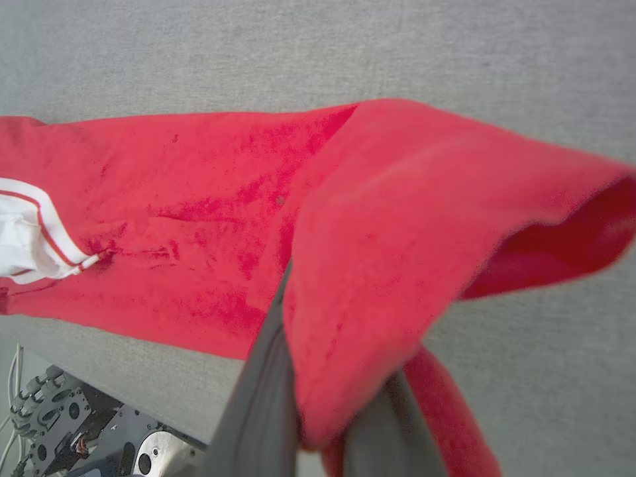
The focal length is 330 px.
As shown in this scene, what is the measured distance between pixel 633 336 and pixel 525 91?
0.381 ft

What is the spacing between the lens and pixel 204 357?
0.650ft

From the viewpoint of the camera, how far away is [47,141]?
0.236 m

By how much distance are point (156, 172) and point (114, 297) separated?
0.088m

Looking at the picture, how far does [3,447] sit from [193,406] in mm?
1024

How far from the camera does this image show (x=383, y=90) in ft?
0.562

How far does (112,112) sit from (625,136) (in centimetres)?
31.2

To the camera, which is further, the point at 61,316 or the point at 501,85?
the point at 61,316

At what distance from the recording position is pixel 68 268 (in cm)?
22.1

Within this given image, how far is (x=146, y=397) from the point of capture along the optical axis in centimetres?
22.4

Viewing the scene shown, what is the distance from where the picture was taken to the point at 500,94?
0.153m

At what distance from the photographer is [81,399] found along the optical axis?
1.603ft

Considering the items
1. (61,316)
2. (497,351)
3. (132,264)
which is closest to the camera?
(497,351)

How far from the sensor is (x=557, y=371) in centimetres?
13.7

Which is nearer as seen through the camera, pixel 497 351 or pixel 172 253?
pixel 497 351

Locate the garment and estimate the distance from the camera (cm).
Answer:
(158, 219), 19.8 cm

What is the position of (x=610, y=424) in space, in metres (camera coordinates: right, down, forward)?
(0.121, 0.078, 0.130)

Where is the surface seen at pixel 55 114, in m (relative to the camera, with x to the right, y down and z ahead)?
(-0.225, -0.106, 0.268)
